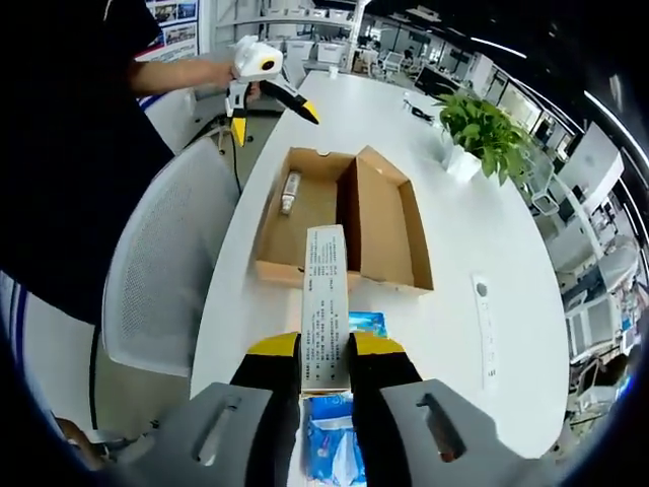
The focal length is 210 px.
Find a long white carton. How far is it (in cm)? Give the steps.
Pixel: (326, 294)
Edges: (302, 309), (348, 309)
Size in the image = 348 - 302 = 46 px
Actual size ≈ 2.7 cm
Distance from the camera = focal length · actual size / size in the image = 210 · 2.7 / 46 = 12.3 cm
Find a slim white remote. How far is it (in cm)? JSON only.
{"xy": [485, 330], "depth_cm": 35.7}
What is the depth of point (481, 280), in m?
0.43
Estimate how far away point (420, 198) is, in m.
0.55
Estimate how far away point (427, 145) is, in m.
0.76
